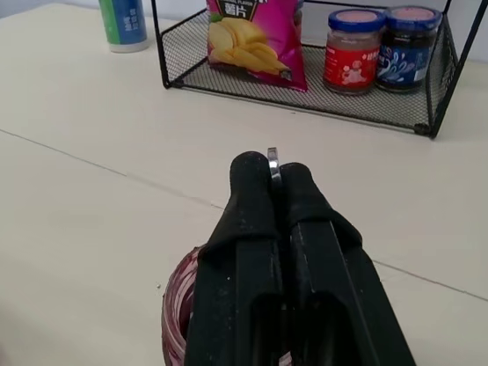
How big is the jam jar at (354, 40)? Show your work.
Real size: about 9.0 cm
Edges: (350, 92), (357, 9)
Apparent size = sqrt((357 - 350)^2 + (92 - 9)^2) = 83 px
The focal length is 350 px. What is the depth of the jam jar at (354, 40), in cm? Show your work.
Depth = focal length * real size / apparent size = 350 * 9.0 / 83 = 38.0 cm
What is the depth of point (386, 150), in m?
0.310
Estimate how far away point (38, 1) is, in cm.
78.1
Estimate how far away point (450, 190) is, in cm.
26.7
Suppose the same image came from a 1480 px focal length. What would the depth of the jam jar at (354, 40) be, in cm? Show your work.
Depth = focal length * real size / apparent size = 1480 * 9.0 / 83 = 160.5 cm
